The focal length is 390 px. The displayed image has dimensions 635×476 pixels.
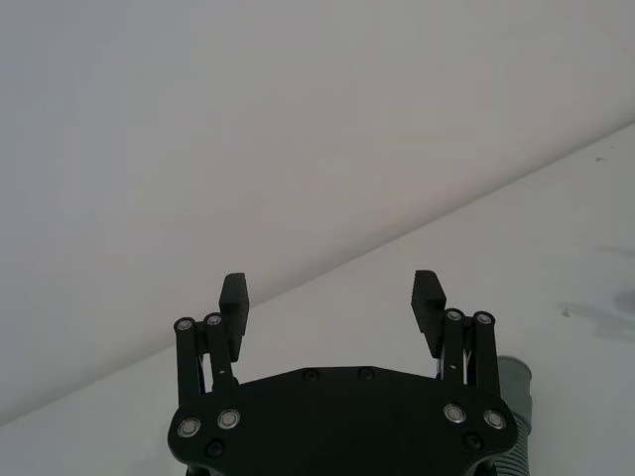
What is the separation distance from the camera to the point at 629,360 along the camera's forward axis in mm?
245

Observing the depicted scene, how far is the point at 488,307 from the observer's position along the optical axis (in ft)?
1.013

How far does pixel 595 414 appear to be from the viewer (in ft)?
0.720

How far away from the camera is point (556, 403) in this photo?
228mm
